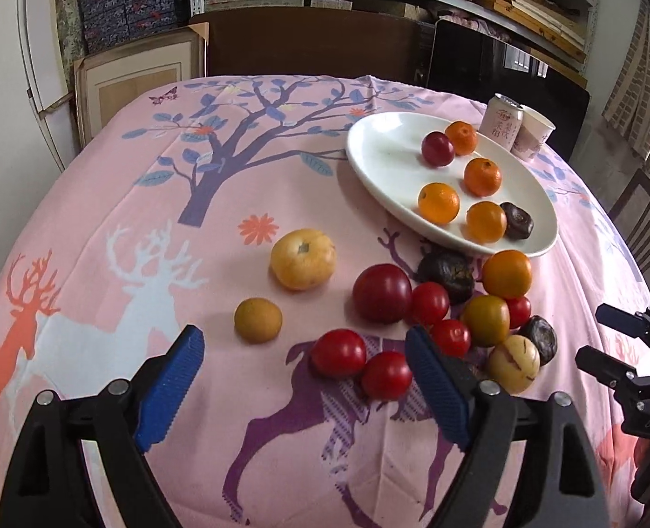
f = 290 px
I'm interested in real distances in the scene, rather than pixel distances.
### Between the point at (x=483, y=71) and the point at (x=215, y=287), how far is it?
283.4 cm

### Between the point at (x=270, y=445) and the point at (x=157, y=425), how far is it?
8.9 cm

### Between the point at (x=434, y=377) and the point at (x=399, y=162), how far is it?
27.0 cm

### Could you check which is nearer to the camera, the point at (x=157, y=425) or the point at (x=215, y=287)?
The point at (x=157, y=425)

### Estimate depth: the point at (x=399, y=162).
30.5 cm

